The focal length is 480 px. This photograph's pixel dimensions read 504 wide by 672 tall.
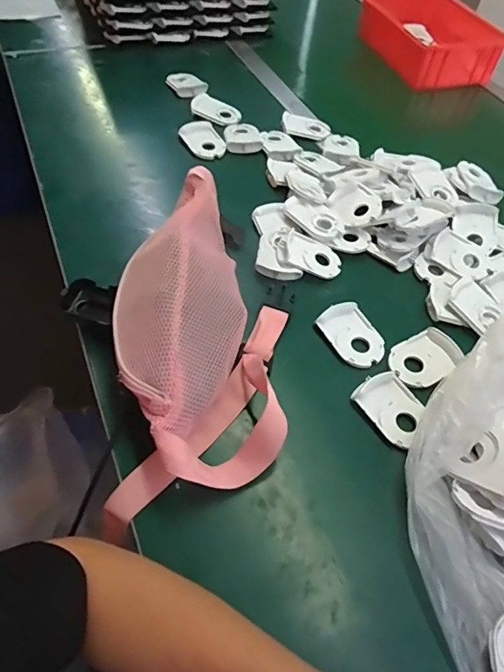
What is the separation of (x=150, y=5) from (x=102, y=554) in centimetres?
101.8

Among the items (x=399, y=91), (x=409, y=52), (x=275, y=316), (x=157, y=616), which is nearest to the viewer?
(x=157, y=616)

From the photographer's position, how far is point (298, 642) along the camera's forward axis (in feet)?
1.184

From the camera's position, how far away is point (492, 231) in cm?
65.8

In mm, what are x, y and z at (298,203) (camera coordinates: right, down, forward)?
(64, -181, 654)

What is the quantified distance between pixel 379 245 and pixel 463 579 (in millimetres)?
407

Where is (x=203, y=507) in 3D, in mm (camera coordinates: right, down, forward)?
(-43, 151, 420)

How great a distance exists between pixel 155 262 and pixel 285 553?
0.297m

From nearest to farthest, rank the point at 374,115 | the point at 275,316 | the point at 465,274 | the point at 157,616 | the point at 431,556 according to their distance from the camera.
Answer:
the point at 157,616, the point at 431,556, the point at 275,316, the point at 465,274, the point at 374,115

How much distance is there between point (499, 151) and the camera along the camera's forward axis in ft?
3.318

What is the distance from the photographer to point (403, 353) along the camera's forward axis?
0.536 metres

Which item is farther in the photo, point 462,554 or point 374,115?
point 374,115

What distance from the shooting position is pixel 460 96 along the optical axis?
1003mm

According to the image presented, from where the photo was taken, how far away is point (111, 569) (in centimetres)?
33.3

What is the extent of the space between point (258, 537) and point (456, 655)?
0.561 feet

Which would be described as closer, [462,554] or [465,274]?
[462,554]

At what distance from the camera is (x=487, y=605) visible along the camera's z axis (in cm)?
37.0

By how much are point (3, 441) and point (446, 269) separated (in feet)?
2.889

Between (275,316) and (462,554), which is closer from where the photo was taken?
(462,554)

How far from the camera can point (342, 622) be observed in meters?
0.374

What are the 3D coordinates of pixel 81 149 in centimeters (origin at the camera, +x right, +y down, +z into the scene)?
(-24.9, -27.3, 70.0)

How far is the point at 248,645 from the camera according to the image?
1.025ft

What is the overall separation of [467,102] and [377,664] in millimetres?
1046
